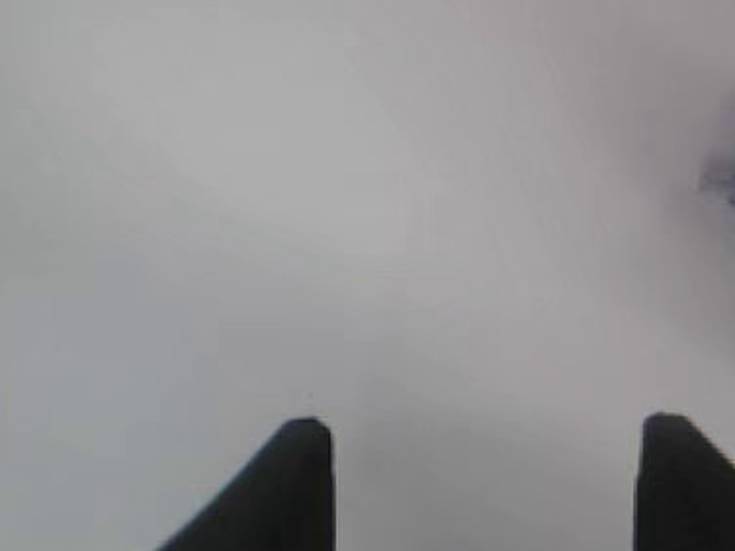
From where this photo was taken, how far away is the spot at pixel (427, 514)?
29.3 cm.
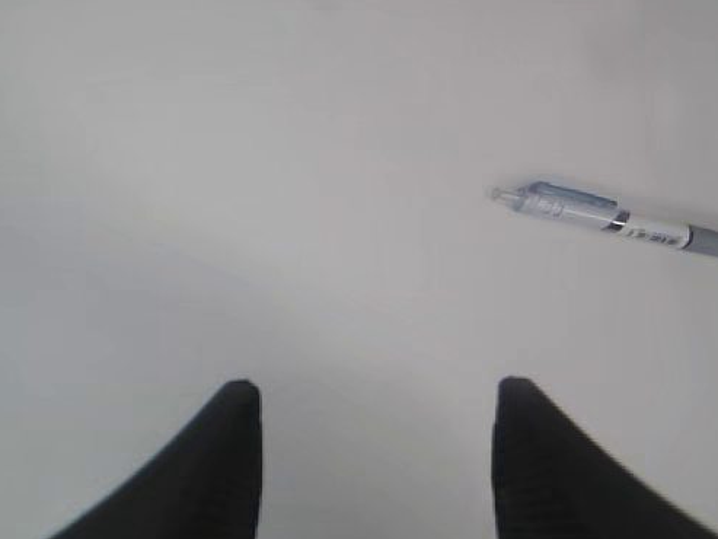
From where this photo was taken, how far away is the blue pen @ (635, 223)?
31.1 cm.
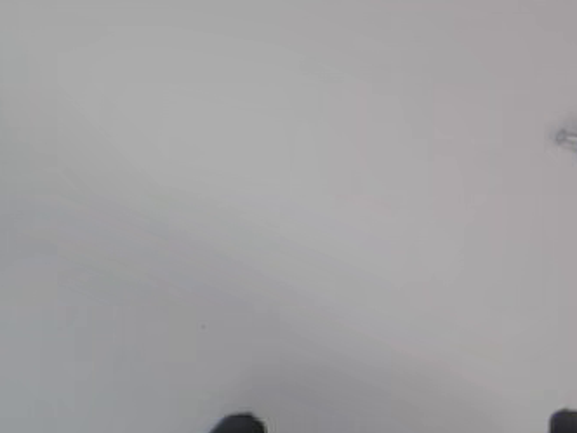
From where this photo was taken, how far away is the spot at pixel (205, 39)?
29.4 cm.
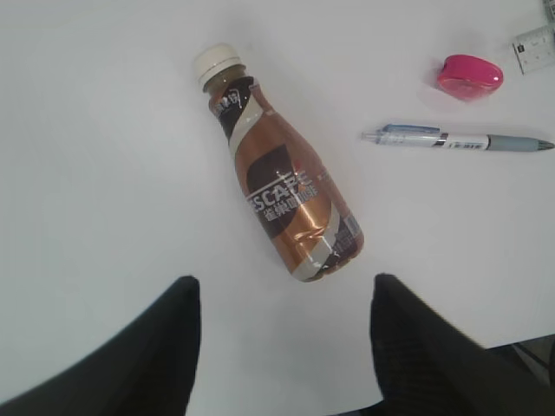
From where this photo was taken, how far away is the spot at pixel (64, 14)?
30.8 cm.
